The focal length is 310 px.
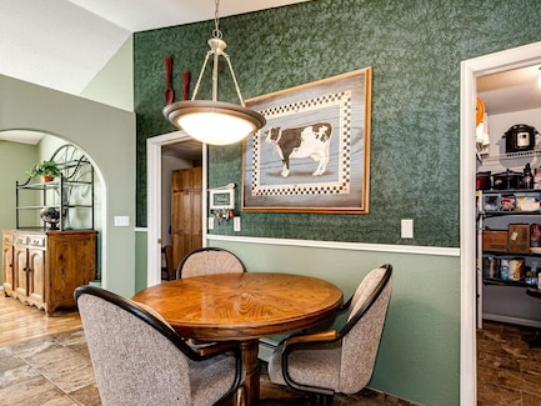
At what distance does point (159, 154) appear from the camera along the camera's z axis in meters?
3.90

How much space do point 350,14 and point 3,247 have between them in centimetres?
578

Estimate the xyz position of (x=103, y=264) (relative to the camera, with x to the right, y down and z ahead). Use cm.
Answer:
(-191, 72, 382)

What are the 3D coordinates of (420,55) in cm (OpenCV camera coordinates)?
(96, -94, 195)

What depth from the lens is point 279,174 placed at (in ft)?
8.70

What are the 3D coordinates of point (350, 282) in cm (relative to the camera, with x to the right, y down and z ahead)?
(59, 58, 220)

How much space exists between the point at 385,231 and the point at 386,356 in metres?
0.86

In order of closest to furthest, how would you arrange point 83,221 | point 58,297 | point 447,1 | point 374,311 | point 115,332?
point 115,332
point 374,311
point 447,1
point 58,297
point 83,221

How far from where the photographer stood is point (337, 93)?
2.31 metres

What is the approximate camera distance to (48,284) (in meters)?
4.08

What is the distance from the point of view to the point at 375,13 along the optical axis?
217 cm

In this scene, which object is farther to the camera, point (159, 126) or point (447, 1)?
point (159, 126)

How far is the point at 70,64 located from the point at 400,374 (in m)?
5.31

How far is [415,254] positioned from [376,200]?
0.44 meters

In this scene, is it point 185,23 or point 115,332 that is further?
point 185,23

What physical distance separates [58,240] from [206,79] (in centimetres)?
275

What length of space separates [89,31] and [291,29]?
2790mm

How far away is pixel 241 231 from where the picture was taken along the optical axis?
2.94 m

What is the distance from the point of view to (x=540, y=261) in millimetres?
3208

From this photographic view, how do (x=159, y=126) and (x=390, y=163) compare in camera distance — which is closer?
(x=390, y=163)

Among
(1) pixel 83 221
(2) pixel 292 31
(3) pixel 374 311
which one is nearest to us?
(3) pixel 374 311

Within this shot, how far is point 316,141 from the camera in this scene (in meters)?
2.41

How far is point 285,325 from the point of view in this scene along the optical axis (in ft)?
4.42
